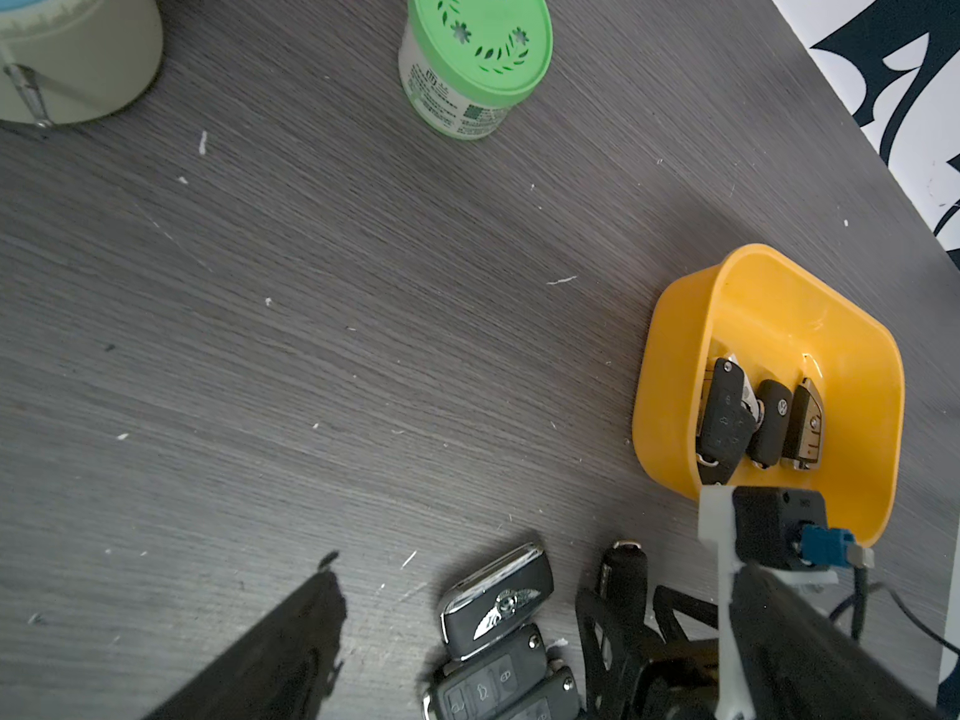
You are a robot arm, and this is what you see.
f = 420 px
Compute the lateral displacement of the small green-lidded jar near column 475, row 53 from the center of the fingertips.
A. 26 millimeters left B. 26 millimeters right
A.
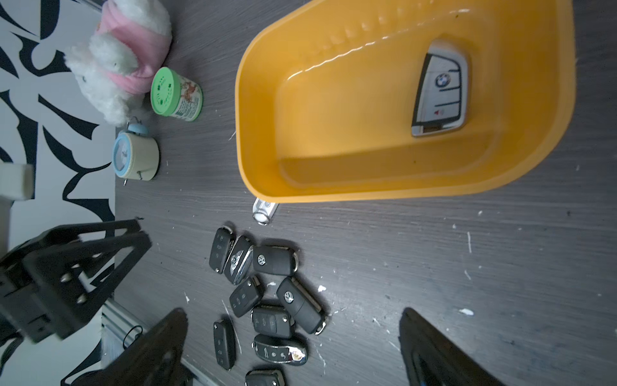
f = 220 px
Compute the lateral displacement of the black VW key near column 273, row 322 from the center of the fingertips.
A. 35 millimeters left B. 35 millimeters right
A.
